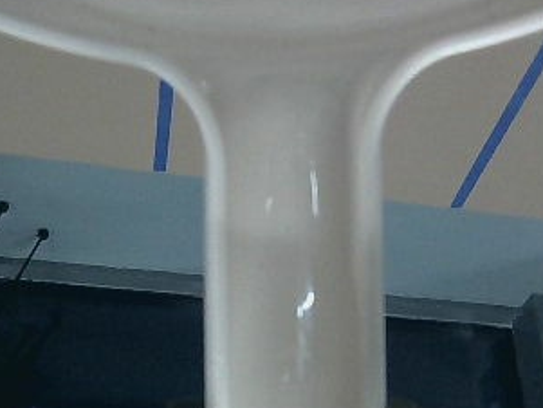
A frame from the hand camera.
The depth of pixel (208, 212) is 15 centimeters.
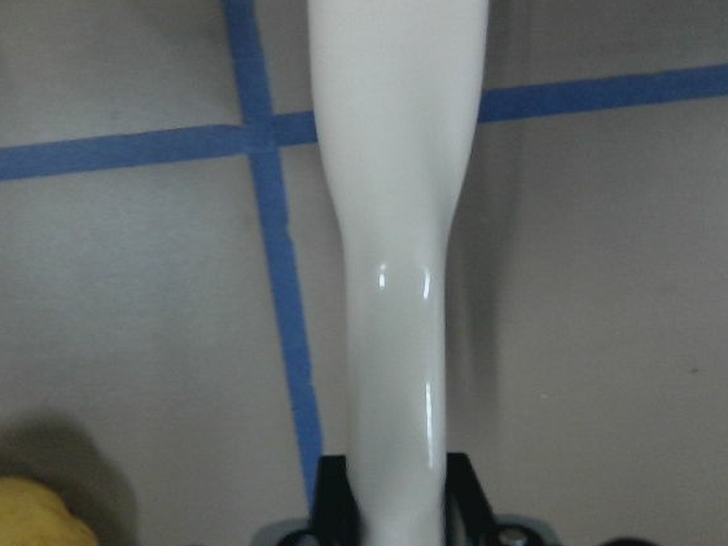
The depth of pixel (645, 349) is 23 centimeters.
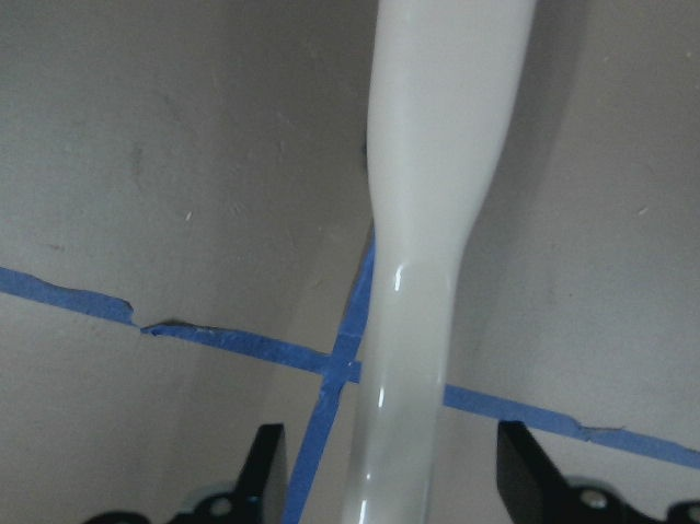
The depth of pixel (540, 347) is 21 centimeters.
